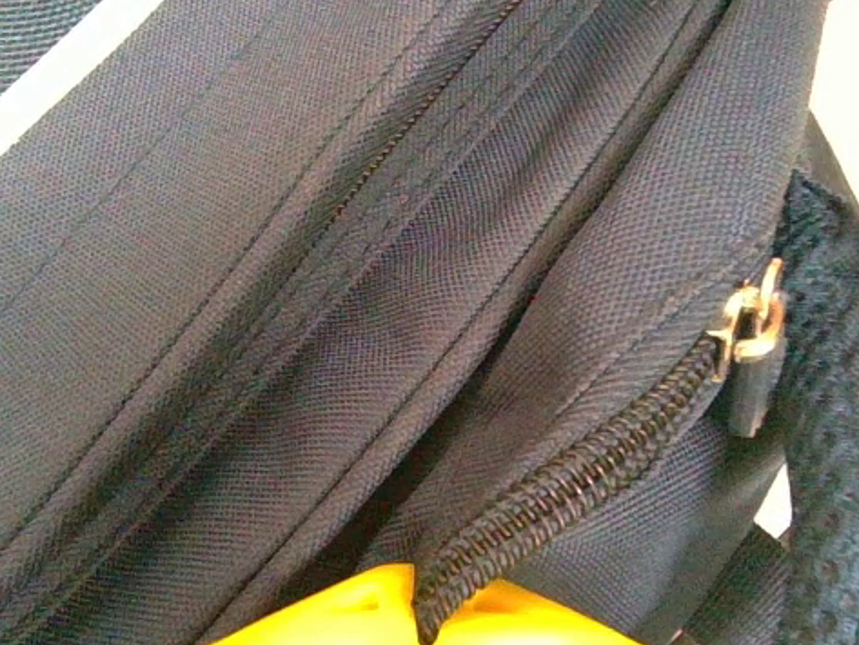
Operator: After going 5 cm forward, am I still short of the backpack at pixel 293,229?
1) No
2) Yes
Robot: 1)
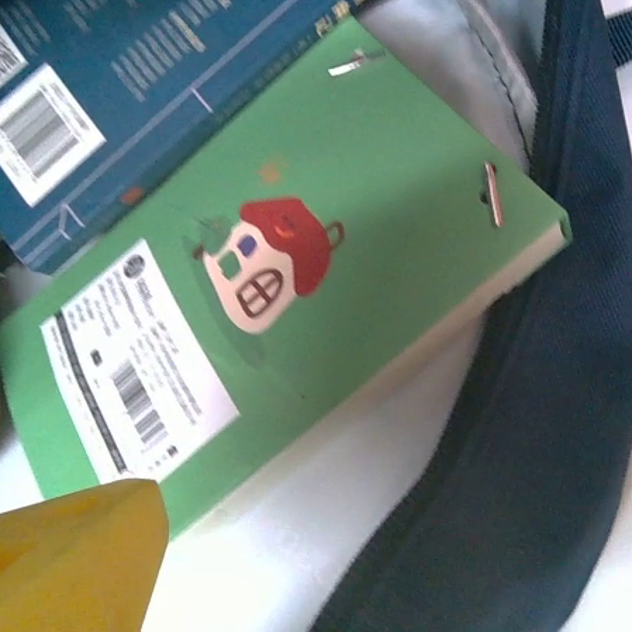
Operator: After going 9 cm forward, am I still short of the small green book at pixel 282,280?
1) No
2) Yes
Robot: 1)
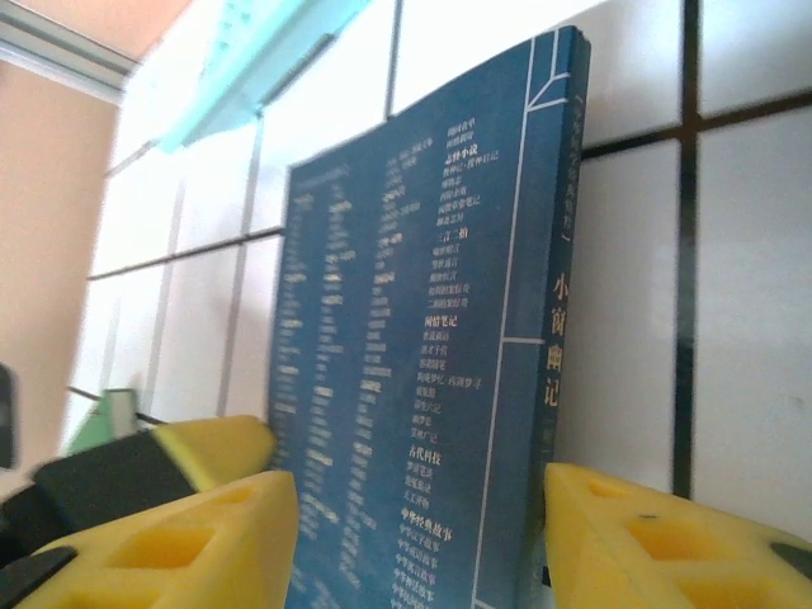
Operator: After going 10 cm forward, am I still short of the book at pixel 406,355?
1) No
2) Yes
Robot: 1)
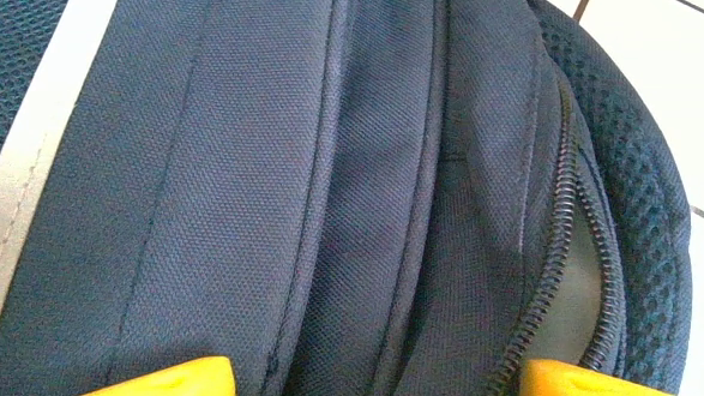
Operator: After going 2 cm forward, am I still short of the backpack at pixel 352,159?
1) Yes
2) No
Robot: 1)
